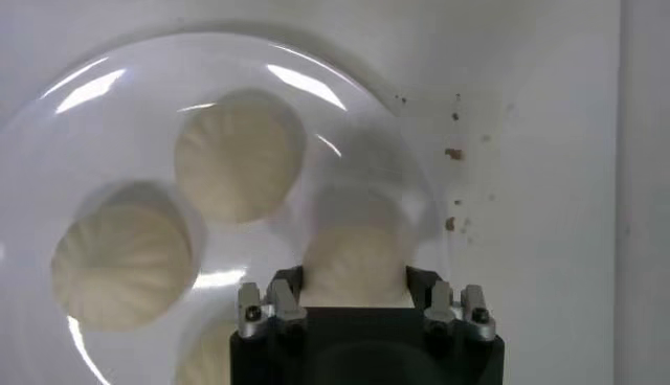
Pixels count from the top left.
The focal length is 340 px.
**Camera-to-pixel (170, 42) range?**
22 cm

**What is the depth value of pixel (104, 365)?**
24 cm

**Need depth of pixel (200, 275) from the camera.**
25 cm

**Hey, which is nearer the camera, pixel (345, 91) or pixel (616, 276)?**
pixel (345, 91)

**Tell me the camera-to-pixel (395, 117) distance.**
27 cm

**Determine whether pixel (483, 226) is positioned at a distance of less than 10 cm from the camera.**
nope

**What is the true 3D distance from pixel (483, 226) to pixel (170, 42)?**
27 cm

